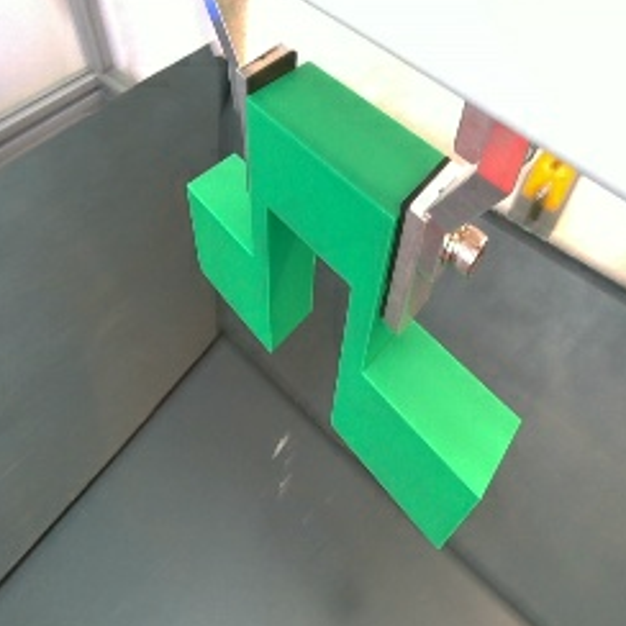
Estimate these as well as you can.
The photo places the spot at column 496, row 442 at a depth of 15 cm.
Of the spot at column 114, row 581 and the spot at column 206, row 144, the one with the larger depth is the spot at column 206, row 144.
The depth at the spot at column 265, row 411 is 41 cm.
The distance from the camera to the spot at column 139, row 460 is 38 cm.
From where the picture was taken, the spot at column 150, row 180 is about 40 cm away.
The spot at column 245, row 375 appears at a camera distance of 43 cm.
